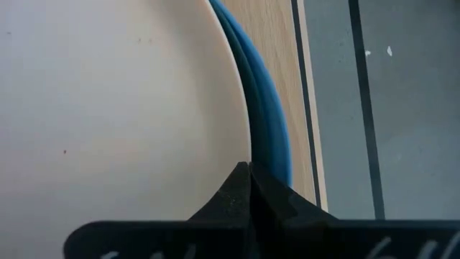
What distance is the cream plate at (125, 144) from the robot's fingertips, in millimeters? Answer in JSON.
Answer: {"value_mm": 74}
